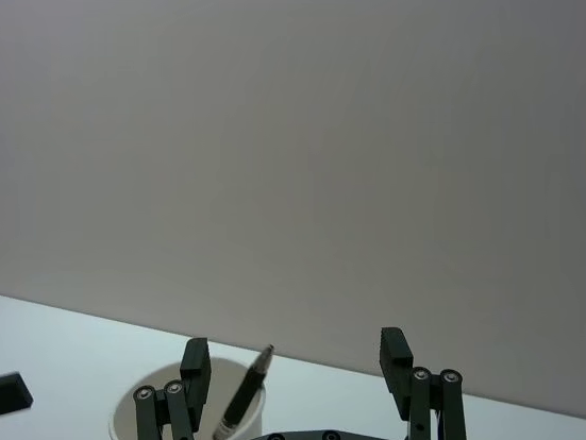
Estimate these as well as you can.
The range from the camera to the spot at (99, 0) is 41 cm.
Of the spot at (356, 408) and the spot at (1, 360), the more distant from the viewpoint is the spot at (1, 360).
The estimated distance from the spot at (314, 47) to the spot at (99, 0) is 24 cm.
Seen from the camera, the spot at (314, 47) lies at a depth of 34 cm.
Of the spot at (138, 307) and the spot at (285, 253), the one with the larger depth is the spot at (138, 307).
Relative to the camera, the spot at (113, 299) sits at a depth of 55 cm.
